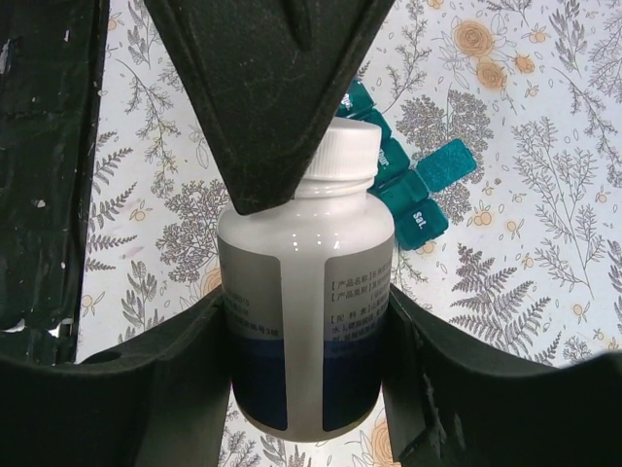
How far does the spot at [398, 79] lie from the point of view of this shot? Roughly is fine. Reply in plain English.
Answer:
The z-distance from the camera to the spot at [398, 79] is 346mm.
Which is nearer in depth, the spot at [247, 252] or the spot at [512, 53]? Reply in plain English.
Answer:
Of the spot at [247, 252] and the spot at [512, 53], the one in front from the camera's view is the spot at [247, 252].
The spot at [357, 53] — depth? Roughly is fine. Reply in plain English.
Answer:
Relative to the camera, the spot at [357, 53] sits at a depth of 70mm.
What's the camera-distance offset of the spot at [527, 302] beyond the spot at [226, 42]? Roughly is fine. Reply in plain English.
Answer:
The camera's distance to the spot at [527, 302] is greater than its distance to the spot at [226, 42] by 249mm.
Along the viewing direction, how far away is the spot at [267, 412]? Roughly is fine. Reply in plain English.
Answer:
Judging by eye, the spot at [267, 412] is 109mm from the camera.
